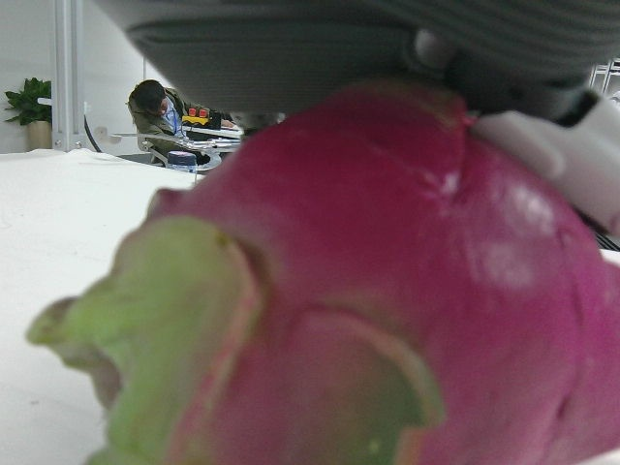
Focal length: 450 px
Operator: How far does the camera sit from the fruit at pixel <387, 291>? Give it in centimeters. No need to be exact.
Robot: 6 cm
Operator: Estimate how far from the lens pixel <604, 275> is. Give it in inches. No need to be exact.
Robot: 3 in
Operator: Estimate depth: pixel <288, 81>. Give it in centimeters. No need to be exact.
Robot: 8 cm
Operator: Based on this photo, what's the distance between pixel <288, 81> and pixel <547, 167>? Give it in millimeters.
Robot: 46 mm
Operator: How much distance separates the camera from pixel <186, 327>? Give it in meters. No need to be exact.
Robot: 0.06 m
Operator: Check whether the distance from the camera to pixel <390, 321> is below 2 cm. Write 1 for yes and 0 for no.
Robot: 0
